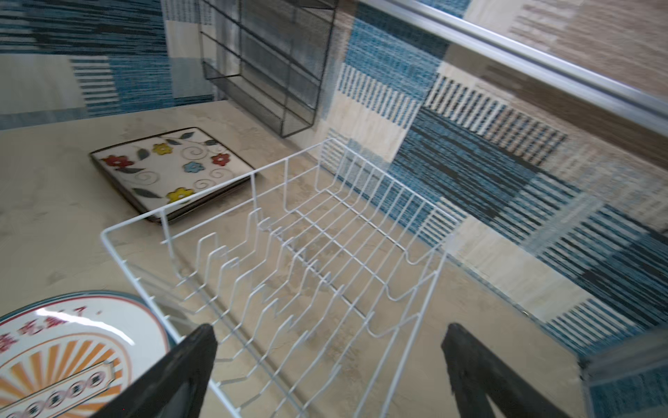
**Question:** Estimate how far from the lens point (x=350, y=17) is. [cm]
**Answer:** Depth: 52.2 cm.

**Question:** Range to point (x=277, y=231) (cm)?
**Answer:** Its depth is about 47.0 cm.

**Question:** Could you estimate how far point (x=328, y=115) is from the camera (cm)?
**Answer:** 64.9 cm, roughly.

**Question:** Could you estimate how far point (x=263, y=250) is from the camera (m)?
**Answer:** It's roughly 0.432 m from the lens.

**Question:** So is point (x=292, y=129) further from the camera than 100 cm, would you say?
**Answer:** no

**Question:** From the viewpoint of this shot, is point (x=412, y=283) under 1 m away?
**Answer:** yes

